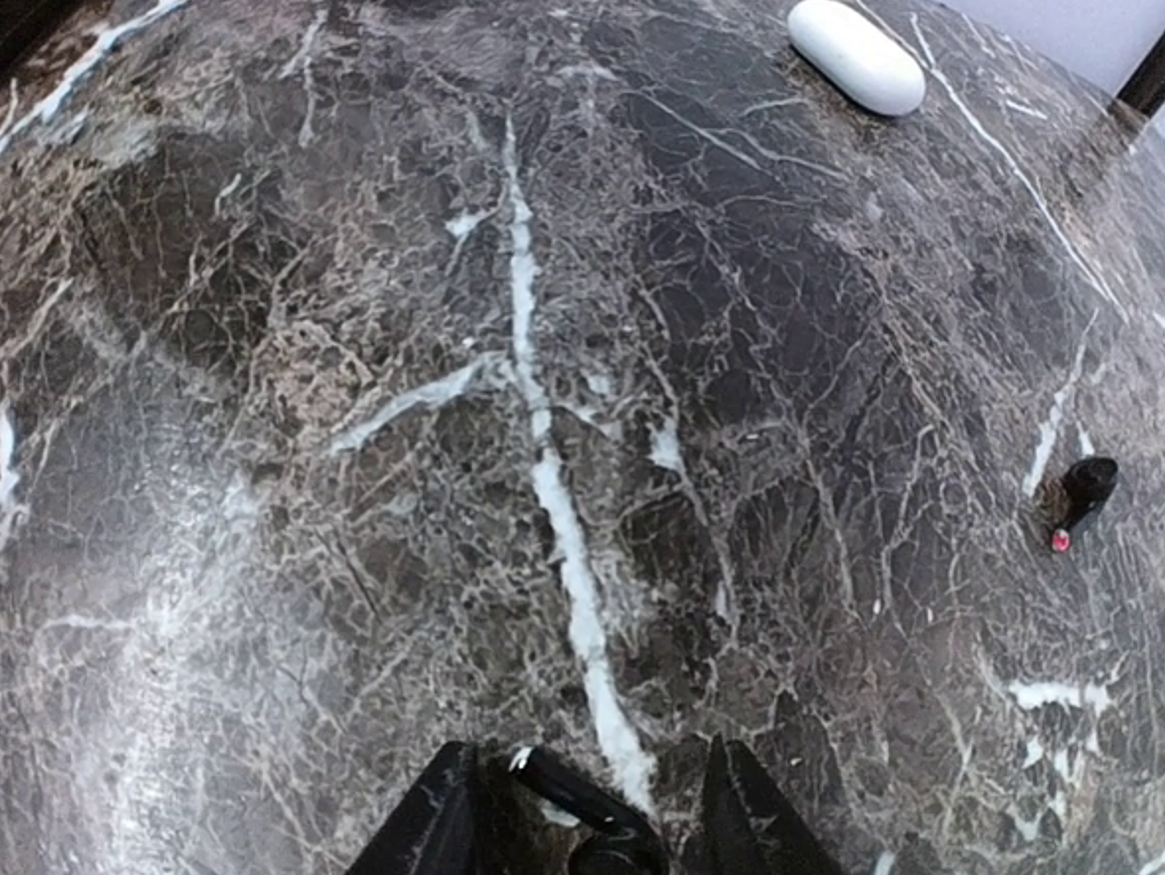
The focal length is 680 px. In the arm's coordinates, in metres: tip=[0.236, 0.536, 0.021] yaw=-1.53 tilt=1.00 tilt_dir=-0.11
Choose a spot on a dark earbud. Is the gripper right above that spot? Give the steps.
Dark earbud: pixel (603, 854)
Spot straight below the gripper: (582, 774)
Error right in the image ~ 0.004 m
Error up in the image ~ -0.013 m
Image right, in the arm's axes = (cos(yaw), sin(yaw)) = (cos(-1.53), sin(-1.53)) = (0.041, -0.999)
Image up, in the arm's axes = (-sin(yaw), cos(yaw)) = (0.999, 0.041)
Move = error right * image right + error up * image up = 0.004 * (0.041, -0.999) + (-0.013) * (0.999, 0.041) = (-0.013, -0.005) m
New position = tip + move = (0.236, 0.536) + (-0.013, -0.005) = (0.223, 0.531) m
Length of the move = sqrt((-0.013)**2 + (-0.005)**2) = 0.014 m
Lined up (within 0.02 m)? 0.014 < 0.02, so yes
